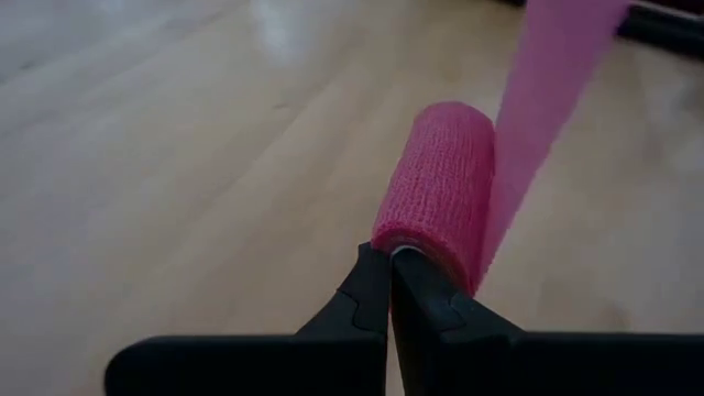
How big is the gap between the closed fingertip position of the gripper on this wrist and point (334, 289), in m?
0.07

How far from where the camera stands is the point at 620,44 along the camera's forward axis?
1.368ft

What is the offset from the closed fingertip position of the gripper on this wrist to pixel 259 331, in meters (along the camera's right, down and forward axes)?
(-0.050, 0.036, 0.041)

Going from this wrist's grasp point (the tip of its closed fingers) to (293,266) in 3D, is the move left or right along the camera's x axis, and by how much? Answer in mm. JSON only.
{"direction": "left", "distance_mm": 40}

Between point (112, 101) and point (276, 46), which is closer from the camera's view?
point (112, 101)

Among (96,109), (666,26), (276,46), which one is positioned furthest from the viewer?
(666,26)

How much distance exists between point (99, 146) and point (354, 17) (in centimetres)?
26.9

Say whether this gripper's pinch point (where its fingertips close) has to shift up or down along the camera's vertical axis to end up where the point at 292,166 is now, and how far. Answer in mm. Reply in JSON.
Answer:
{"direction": "up", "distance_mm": 40}

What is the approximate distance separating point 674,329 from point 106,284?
0.899 ft

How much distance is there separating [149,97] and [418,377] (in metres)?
0.25

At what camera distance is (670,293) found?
194 mm

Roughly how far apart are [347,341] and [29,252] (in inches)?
7.52

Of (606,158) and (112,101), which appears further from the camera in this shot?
(606,158)

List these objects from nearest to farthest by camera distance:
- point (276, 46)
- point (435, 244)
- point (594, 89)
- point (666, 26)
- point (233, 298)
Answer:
point (435, 244) < point (233, 298) < point (276, 46) < point (594, 89) < point (666, 26)

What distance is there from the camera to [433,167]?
0.391ft

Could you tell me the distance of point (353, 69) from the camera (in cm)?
29.6

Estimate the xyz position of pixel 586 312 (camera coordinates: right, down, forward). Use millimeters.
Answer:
(118, 57, 179)

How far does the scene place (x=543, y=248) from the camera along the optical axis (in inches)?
7.96

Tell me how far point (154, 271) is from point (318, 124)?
135mm

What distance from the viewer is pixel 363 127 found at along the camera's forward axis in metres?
0.25

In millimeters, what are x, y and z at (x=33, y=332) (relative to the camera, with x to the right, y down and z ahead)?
(-126, 51, 138)

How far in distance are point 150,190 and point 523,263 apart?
205 millimetres

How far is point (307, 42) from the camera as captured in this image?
31.6 cm

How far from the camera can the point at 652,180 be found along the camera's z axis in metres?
0.26

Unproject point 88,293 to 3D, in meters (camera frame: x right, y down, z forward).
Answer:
(-0.114, 0.039, 0.151)

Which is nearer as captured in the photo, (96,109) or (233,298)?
(233,298)

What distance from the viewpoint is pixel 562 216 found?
0.22m
